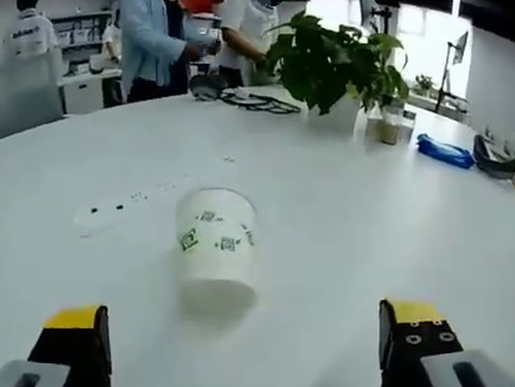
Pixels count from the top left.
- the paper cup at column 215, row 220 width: 5.1 centimeters.
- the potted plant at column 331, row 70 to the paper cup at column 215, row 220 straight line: 50.0 centimeters.
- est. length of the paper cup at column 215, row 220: 9.9 centimeters.
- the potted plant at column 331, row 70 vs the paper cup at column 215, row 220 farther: The potted plant.
